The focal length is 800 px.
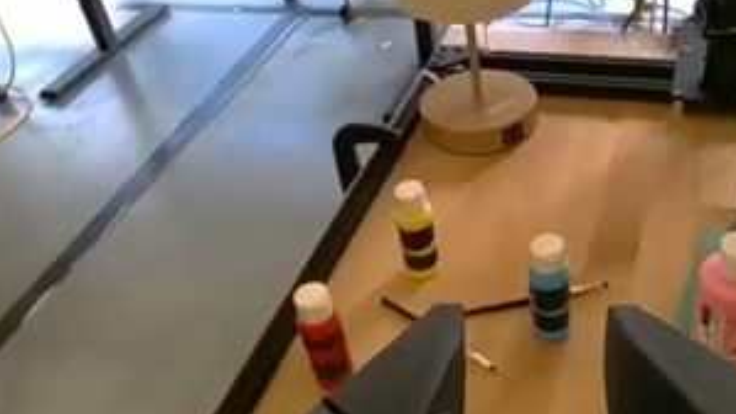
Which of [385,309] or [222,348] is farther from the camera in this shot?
[222,348]

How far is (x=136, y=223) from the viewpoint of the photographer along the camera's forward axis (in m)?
2.372

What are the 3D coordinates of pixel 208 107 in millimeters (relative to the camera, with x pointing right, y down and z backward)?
(-542, -345, -2830)

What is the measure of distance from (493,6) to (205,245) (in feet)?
5.174

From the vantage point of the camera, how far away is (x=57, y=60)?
328.8 cm

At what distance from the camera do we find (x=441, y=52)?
1.079 m

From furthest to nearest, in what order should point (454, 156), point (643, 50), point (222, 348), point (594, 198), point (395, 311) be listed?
point (222, 348)
point (643, 50)
point (454, 156)
point (594, 198)
point (395, 311)

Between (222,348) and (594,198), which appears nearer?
(594,198)

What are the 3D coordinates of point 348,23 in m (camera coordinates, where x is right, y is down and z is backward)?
(-0.069, -0.727, -3.182)

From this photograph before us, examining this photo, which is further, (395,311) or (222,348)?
(222,348)

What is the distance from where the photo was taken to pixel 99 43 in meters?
3.253

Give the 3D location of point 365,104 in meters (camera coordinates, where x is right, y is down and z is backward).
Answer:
(0.000, -0.342, -2.690)

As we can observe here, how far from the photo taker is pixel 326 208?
228.9cm

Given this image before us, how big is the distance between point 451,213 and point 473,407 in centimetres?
25.2

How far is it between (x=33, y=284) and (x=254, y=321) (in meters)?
0.662

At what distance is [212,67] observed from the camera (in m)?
3.058

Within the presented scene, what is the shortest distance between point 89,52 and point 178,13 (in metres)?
0.420

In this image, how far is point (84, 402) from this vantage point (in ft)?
6.102

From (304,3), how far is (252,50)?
0.401 metres

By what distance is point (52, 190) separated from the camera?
101.10 inches

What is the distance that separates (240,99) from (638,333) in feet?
9.254

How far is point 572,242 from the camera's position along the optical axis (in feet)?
2.536

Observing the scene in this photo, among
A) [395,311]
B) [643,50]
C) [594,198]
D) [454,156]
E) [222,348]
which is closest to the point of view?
[395,311]
